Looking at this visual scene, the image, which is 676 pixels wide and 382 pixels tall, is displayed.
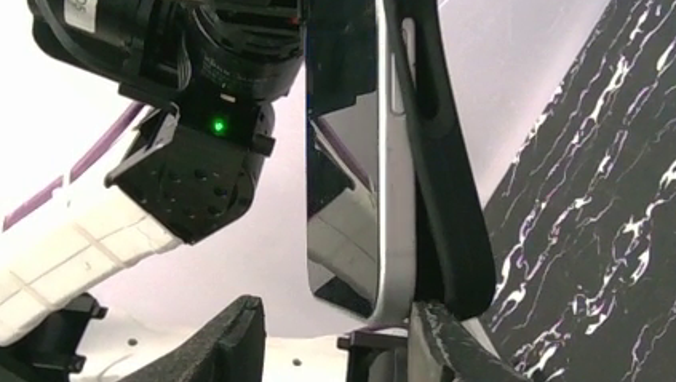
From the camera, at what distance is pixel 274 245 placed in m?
0.783

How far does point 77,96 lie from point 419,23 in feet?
2.110

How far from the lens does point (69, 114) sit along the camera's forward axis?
719mm

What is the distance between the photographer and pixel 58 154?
0.731 metres

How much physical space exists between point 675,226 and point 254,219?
17.43 inches

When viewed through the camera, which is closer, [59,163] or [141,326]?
[141,326]

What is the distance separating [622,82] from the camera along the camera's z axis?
2.029 ft

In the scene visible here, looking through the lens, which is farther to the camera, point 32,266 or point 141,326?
point 141,326

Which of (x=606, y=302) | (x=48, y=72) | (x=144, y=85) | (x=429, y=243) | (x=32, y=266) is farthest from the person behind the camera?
(x=48, y=72)

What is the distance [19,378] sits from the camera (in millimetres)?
465

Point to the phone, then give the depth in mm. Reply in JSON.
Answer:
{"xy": [389, 159], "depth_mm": 136}

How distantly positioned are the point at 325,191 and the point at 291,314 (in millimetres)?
651

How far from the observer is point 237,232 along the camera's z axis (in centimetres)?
77.3

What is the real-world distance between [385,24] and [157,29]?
19.5 centimetres

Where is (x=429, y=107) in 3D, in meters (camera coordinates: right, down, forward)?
(0.018, -0.016, 0.138)

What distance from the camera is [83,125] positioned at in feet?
2.374

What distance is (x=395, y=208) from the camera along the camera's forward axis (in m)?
0.136

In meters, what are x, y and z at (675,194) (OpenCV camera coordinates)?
(0.243, 0.002, 0.487)

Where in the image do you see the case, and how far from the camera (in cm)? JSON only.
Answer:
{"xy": [445, 191], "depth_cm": 13.7}
